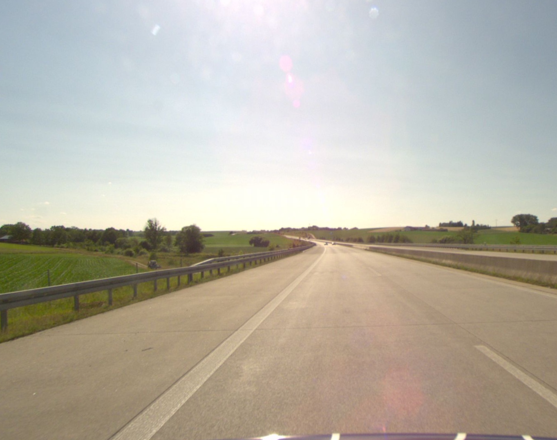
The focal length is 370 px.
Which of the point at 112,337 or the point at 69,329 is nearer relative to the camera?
the point at 112,337

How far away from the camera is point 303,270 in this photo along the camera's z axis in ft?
74.7

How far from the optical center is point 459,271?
58.4ft

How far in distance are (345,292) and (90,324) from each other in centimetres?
710

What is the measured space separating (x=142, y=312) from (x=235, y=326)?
363 cm

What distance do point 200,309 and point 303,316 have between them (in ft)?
10.2

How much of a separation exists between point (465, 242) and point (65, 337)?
207ft

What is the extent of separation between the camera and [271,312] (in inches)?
358

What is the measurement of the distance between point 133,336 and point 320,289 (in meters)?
7.03

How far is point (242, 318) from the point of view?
8584mm

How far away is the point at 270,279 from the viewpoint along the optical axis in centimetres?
1776

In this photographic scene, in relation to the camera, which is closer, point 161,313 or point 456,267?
point 161,313

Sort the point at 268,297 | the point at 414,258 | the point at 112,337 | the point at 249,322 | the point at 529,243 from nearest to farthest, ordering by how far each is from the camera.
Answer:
the point at 112,337, the point at 249,322, the point at 268,297, the point at 414,258, the point at 529,243

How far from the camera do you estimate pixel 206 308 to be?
10.4m

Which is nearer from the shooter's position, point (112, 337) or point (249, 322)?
point (112, 337)

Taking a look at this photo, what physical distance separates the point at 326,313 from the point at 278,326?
5.03 feet

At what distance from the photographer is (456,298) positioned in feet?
32.0

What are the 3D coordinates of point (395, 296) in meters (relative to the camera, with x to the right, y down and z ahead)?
(3.51, 2.27, 10.47)

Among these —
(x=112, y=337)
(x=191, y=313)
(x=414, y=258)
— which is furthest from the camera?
(x=414, y=258)

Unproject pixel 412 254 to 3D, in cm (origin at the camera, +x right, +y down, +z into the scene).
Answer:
(1210, 307, 3151)

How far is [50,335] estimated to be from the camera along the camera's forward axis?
27.0ft

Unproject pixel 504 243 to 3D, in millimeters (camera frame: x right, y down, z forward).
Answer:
(28412, 2902, 42710)

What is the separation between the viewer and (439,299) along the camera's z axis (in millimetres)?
9567
